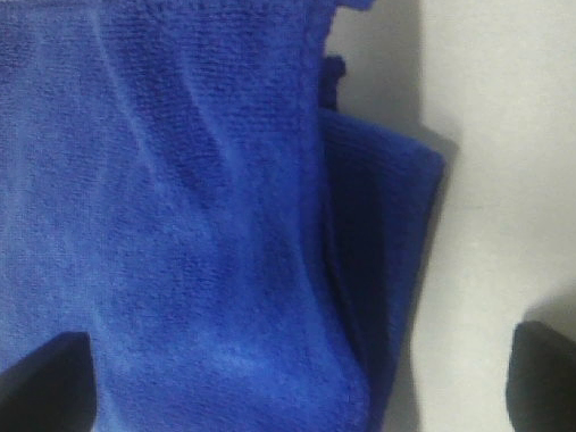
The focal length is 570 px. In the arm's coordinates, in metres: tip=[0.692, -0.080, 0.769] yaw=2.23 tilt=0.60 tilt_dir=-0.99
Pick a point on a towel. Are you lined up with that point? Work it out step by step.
Towel: at (186, 230)
Where the gripper would land if lowered straight down: (324, 349)
Error right in the picture ≈ -0.038 m
Error up in the picture ≈ 0.021 m
Picture right, in the arm's axes = (cos(yaw), sin(yaw)) = (cos(2.23), sin(2.23)) = (-0.612, 0.790)
Picture up, in the arm's axes = (-sin(yaw), cos(yaw)) = (-0.790, -0.612)
Move = error right × picture right + error up × picture up = -0.038 × (-0.612, 0.790) + 0.021 × (-0.790, -0.612) = (0.007, -0.043) m
Goal = tip + move = (0.692, -0.080) + (0.007, -0.043) = (0.699, -0.123) m
Length of the move = √(0.007² + (-0.043)²) = 0.044 m
Lined up (within 0.02 m)? 0.044 ≥ 0.02, so no
